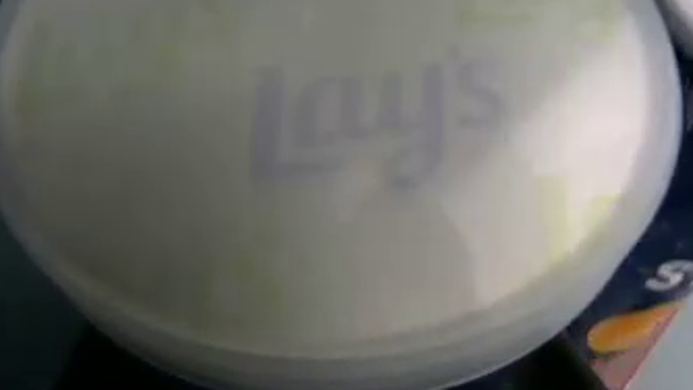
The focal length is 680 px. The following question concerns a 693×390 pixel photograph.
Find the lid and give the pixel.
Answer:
(328, 104)

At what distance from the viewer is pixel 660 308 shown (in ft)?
0.830

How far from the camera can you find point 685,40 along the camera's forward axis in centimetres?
18.5

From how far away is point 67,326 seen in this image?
1.075ft

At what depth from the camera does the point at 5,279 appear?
0.341 metres
